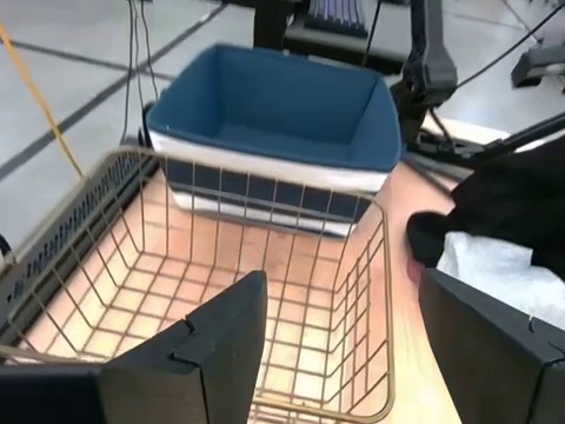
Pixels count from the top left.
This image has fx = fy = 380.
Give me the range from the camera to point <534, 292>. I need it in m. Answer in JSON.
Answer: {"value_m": 0.400}
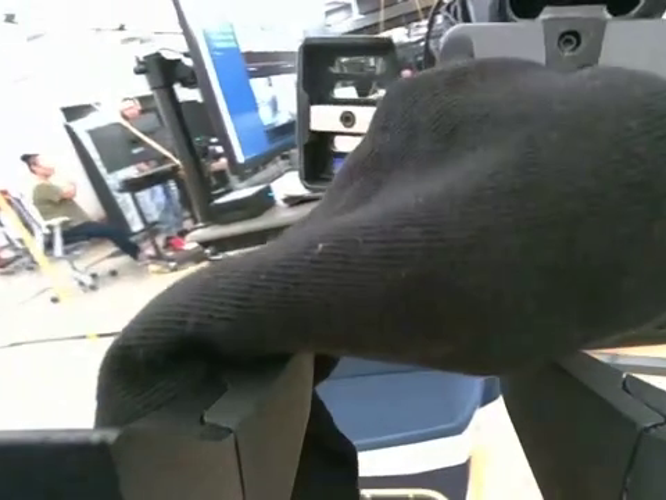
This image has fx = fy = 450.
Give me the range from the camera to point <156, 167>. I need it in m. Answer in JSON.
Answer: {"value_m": 4.401}
